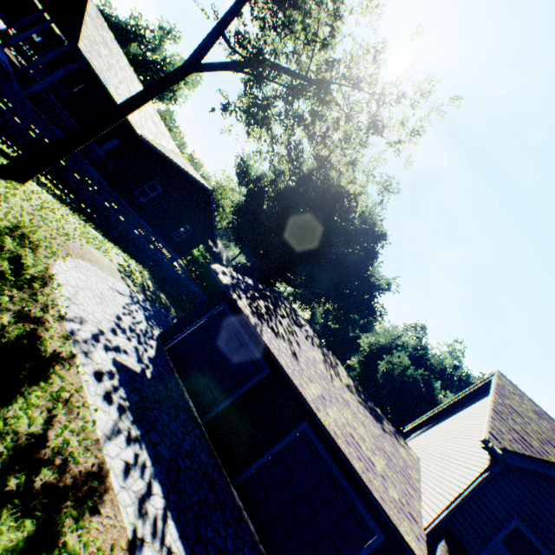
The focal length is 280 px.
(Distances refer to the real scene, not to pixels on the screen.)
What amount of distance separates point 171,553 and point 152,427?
8.69 feet

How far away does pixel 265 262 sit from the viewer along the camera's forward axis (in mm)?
38062

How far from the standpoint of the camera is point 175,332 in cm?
1148

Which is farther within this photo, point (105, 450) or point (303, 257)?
point (303, 257)

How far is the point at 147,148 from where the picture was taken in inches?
695

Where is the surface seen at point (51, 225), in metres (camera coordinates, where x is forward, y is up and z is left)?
(9.48, 1.79, 7.71)

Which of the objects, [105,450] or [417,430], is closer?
[105,450]

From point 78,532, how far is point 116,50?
22657mm

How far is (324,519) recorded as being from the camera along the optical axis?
8008mm

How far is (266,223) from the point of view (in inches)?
1361

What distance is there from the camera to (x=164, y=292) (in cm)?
1717

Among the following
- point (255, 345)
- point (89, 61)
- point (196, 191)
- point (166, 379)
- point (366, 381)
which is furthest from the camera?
point (366, 381)

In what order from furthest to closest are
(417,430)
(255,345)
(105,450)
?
(417,430) → (255,345) → (105,450)

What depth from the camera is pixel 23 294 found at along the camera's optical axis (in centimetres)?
597

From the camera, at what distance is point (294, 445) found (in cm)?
897

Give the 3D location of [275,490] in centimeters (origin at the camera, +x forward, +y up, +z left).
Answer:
(853, -655, 7)

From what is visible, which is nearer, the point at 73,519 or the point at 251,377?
the point at 73,519

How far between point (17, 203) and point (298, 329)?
444 inches

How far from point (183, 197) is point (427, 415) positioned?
870 inches

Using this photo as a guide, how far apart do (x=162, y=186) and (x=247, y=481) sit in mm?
18699

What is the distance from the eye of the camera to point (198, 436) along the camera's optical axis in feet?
29.1

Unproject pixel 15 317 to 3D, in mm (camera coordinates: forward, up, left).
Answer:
(5414, -787, 5118)

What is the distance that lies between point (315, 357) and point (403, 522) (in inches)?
234
